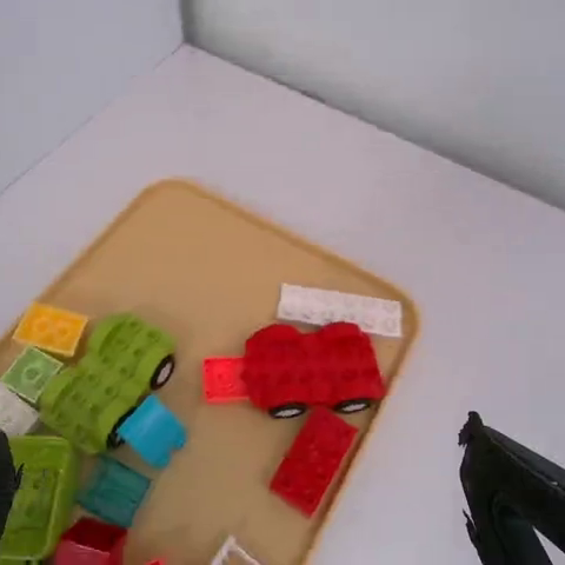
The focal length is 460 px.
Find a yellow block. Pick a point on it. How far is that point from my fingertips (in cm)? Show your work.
Where the fingertips would meet: at (238, 453), depth: about 9.5 cm
Yellow block: at (51, 327), depth: about 33.8 cm
Ahead = object depth - fingertip depth = 33.8 - 9.5 = 24.3 cm
Right of the fingertips: about -13.7 cm
Down from the fingertips: about -0.4 cm
Distance = sqrt(ahead^2 + right^2 + down^2) = sqrt(24.3^2 + (-13.7)^2 + (-0.4)^2) = 27.9 cm
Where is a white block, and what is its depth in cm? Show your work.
Pixel: (338, 311)
Edges: (279, 300), (401, 320)
Apparent size = sqrt((401 - 279)^2 + (320 - 300)^2) = 124 px
Actual size: about 9.7 cm
Distance from the camera = focal length * actual size / apparent size = 460 * 9.7 / 124 = 36.0 cm
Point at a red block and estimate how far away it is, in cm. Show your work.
Pixel: (317, 463)
Edges: (289, 503), (337, 416)
Apparent size = sqrt((337 - 289)^2 + (503 - 416)^2) = 99 px
Actual size: about 6.3 cm
Distance from the camera = focal length * actual size / apparent size = 460 * 6.3 / 99 = 29.3 cm
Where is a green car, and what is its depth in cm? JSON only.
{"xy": [110, 379], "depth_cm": 31.5}
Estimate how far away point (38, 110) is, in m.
0.43
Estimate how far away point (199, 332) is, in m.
0.36
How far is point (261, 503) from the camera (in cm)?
30.0
